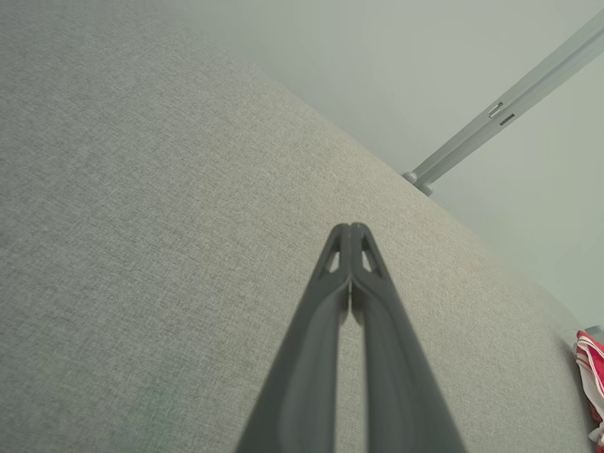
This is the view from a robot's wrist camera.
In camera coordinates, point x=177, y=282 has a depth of 0.201 m.
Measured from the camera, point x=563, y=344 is 0.438 m away.
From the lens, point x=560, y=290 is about 0.910 m away.
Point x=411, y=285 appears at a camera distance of 0.307 m.
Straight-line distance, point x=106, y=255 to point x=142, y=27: 0.253 m.
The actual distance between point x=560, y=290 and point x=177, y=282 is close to 1.184 m.
